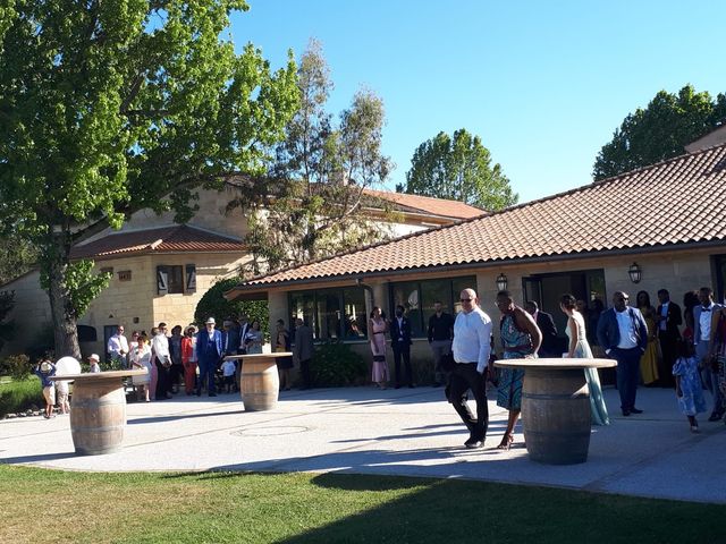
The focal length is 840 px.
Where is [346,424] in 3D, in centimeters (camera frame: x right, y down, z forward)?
(-25, 234, 1287)

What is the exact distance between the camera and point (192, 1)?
25672 millimetres

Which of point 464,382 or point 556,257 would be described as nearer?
point 464,382

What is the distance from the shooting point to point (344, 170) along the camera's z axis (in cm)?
3588

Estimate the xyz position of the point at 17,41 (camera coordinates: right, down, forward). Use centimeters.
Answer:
(-964, -644, 2345)

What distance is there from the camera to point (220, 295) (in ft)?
94.3

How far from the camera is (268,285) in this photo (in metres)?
22.7

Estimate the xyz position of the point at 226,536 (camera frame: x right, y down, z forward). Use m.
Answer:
(-1.05, 2.04, 6.48)

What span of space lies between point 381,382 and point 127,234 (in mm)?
23040

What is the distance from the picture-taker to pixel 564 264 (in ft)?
60.6

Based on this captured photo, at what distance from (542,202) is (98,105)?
42.0ft

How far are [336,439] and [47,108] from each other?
53.5 ft

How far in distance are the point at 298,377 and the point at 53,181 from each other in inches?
362

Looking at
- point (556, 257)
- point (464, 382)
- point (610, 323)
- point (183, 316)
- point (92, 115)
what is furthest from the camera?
point (183, 316)

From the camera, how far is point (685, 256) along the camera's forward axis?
17.0 m

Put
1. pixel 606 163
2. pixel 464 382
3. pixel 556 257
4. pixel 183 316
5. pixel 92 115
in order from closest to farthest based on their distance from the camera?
pixel 464 382
pixel 556 257
pixel 92 115
pixel 183 316
pixel 606 163

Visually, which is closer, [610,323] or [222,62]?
[610,323]

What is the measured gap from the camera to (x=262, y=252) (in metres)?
33.4

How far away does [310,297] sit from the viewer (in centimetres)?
2328

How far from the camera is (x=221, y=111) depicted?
26.3 meters

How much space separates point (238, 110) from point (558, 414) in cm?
2018

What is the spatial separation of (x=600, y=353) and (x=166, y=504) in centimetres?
1266

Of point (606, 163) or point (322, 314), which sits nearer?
point (322, 314)
